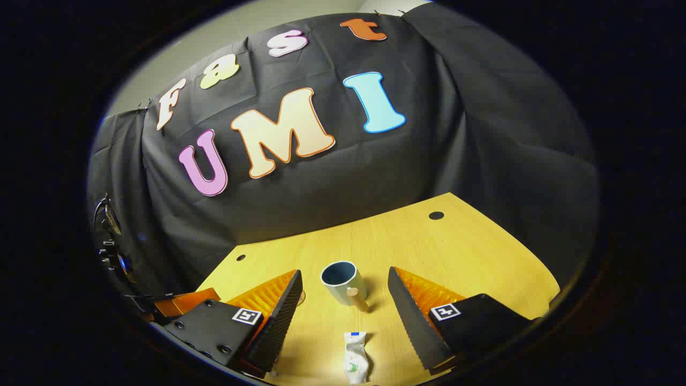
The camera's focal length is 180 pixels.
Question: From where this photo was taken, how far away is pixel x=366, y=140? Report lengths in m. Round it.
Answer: 0.63 m

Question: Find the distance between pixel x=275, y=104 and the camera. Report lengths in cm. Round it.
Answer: 55 cm

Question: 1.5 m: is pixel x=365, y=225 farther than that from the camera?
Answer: No

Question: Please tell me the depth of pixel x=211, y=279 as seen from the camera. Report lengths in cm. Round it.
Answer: 53 cm

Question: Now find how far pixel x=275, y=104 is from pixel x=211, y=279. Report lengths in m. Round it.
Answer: 0.90 m

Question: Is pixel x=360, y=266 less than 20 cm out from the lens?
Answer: No

